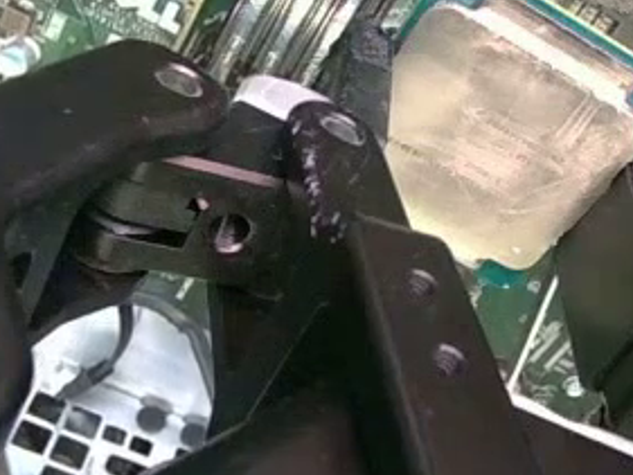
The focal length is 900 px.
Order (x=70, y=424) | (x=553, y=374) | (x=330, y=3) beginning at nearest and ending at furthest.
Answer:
1. (x=330, y=3)
2. (x=553, y=374)
3. (x=70, y=424)

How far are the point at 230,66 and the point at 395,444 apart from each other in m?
0.175

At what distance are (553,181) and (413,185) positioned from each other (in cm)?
2.3

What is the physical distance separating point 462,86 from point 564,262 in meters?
0.036

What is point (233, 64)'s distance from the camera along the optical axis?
0.760 ft

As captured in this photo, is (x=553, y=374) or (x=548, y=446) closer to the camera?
(x=548, y=446)

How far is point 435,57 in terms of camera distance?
0.444ft

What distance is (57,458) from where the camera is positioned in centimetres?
31.1

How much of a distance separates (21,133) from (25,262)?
0.48 inches

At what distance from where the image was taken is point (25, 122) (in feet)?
0.291

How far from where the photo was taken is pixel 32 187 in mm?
82

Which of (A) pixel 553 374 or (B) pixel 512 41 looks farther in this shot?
(A) pixel 553 374

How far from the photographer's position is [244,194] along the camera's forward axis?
107 millimetres

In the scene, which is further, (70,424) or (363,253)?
(70,424)

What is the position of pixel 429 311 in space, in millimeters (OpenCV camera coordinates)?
(11, 7, 83)

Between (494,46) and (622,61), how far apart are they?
0.022 metres

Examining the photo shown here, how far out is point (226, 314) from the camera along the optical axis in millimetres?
110

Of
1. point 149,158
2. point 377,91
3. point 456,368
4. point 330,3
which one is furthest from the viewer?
point 330,3

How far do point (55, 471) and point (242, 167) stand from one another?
0.748 feet

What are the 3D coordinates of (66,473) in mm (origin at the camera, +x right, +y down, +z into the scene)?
(-81, 77, 309)

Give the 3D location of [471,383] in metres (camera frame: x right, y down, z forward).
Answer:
(0.014, 0.013, 0.077)

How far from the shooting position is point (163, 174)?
102 mm

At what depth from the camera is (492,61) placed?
0.134m
